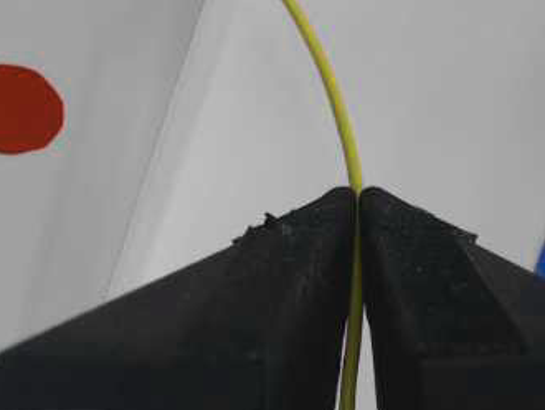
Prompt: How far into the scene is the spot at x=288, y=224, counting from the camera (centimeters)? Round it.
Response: Estimated at 13 centimeters.

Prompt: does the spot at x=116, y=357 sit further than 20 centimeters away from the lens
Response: no

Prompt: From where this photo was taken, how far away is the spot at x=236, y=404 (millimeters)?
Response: Roughly 71 millimeters from the viewpoint.

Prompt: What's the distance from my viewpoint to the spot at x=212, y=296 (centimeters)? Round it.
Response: About 10 centimeters.

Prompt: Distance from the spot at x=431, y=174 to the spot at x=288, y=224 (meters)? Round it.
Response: Just about 0.10 meters.

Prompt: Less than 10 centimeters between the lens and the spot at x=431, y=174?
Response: no

